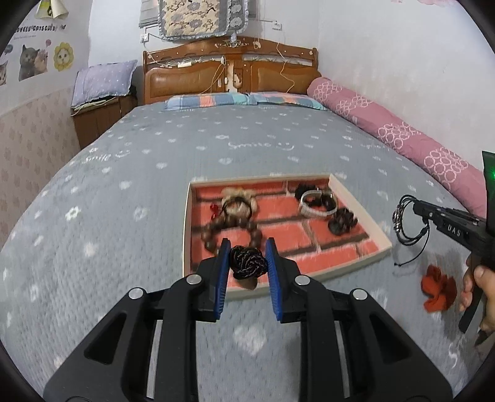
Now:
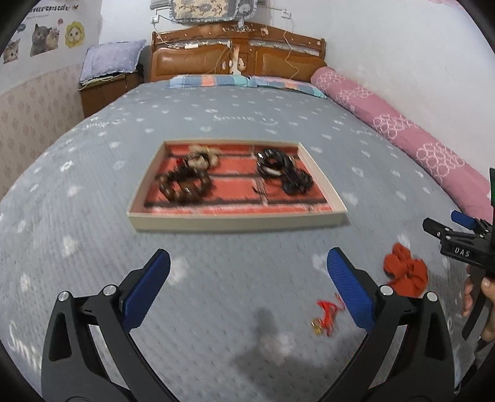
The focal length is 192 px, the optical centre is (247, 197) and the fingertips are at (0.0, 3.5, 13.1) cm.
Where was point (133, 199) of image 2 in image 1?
[183, 264]
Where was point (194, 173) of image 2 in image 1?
[237, 224]
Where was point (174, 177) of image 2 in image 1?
[216, 230]
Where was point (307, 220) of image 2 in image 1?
[362, 262]
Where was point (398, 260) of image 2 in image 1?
[434, 280]
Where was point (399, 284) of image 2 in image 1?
[436, 302]
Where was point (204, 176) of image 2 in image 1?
[252, 227]
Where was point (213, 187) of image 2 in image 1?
[264, 239]
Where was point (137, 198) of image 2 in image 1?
[185, 262]
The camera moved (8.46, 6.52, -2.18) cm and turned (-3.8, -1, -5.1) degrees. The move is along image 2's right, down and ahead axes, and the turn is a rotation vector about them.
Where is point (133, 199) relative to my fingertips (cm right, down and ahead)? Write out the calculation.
Match in image 1: (183, 264)
Lens distortion: too large to triangulate
Depth by eye ≈ 24.5 cm
Right of the camera ≈ -16.7 cm
Down from the camera ≈ 0.3 cm
From the fingertips = (right, down, depth) - fingertips = (-16.7, 0.3, 24.5) - (0.0, 3.5, 13.1) = (-16.7, -3.2, 11.4) cm
Between the fingers? no
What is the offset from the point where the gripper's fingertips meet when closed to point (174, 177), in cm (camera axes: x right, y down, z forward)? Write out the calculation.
Match in image 1: (216, 230)
Lens distortion: too large to triangulate
Depth by eye ≈ 32.8 cm
Right of the camera ≈ -13.2 cm
Down from the camera ≈ -3.5 cm
From the fingertips = (right, down, depth) - fingertips = (-13.2, -3.5, 32.8) - (0.0, 3.5, 13.1) = (-13.2, -7.0, 19.7) cm
Between the fingers? no
